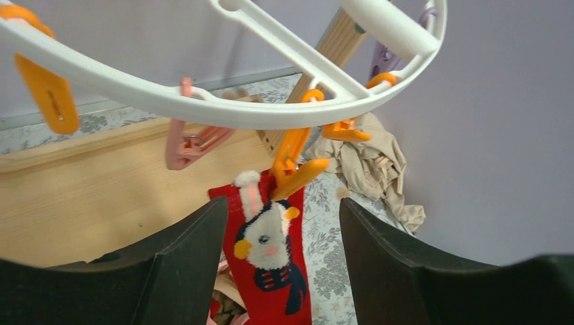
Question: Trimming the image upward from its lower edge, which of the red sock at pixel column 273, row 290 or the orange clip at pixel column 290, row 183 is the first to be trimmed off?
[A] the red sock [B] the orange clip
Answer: A

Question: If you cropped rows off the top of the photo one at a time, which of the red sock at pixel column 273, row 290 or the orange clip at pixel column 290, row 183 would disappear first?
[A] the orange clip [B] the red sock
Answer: A

